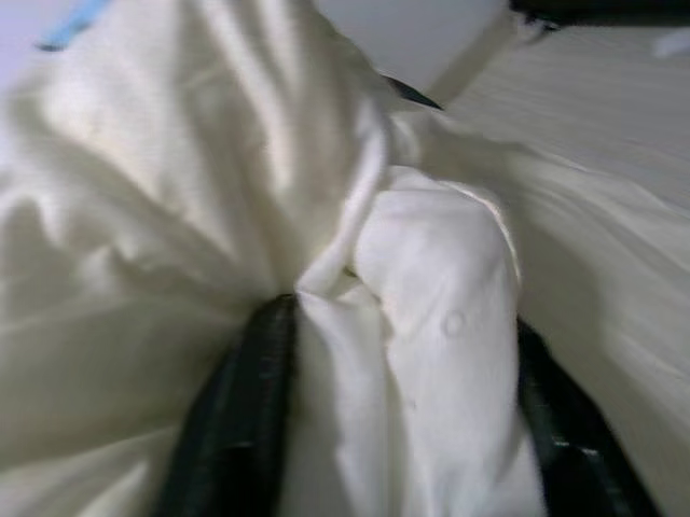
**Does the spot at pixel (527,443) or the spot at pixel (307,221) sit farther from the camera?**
the spot at pixel (307,221)

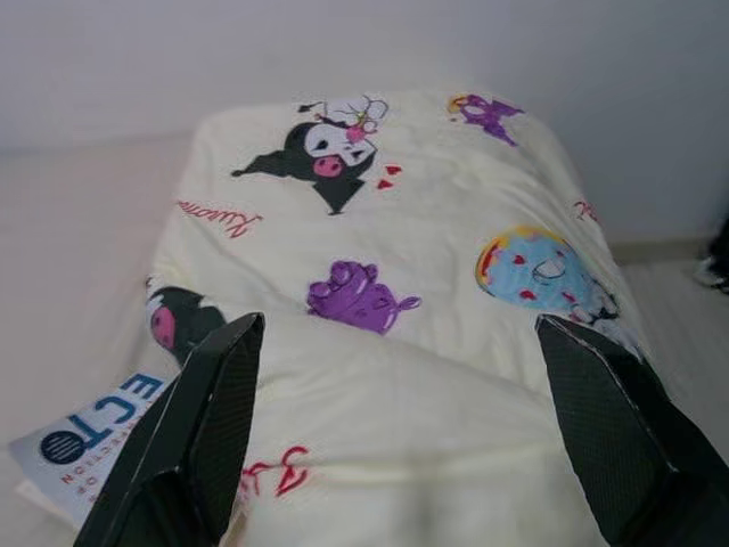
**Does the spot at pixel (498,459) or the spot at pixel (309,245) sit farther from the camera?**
the spot at pixel (309,245)

